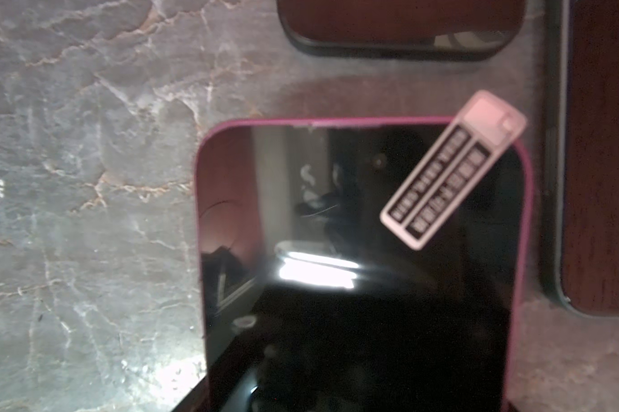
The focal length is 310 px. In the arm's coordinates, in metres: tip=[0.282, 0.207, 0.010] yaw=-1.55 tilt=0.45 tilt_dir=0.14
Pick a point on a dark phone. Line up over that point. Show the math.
Dark phone: pixel (417, 4)
Where the gripper would land: (335, 387)
Error right in the picture ≈ 0.024 m
Error up in the picture ≈ 0.107 m
Picture right, in the arm's axes = (cos(yaw), sin(yaw)) = (cos(-1.55), sin(-1.55)) = (0.021, -1.000)
Picture up, in the arm's axes = (-sin(yaw), cos(yaw)) = (1.000, 0.021)
Move = error right × picture right + error up × picture up = 0.024 × (0.021, -1.000) + 0.107 × (1.000, 0.021) = (0.108, -0.022) m
Goal = tip + move = (0.282, 0.207) + (0.108, -0.022) = (0.390, 0.185) m
Length of the move = √(0.108² + (-0.022)²) = 0.110 m
Already lined up (within 0.02 m)? 0.110 ≥ 0.02, so no
